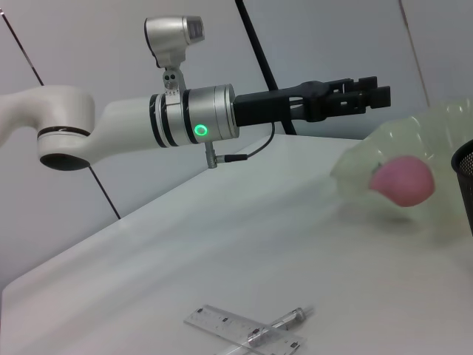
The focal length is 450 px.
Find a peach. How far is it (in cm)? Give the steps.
Pixel: (400, 180)
Edges: (381, 165), (430, 195)
Size in pixels = √((430 − 381)² + (195 − 165)²) = 57 px
Physical size ≈ 5.5 cm
Depth = focal length × physical size ÷ size in pixels = 450 × 5.5 ÷ 57 = 43.4 cm
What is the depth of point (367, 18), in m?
0.618
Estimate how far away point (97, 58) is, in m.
0.798
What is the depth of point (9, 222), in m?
0.757
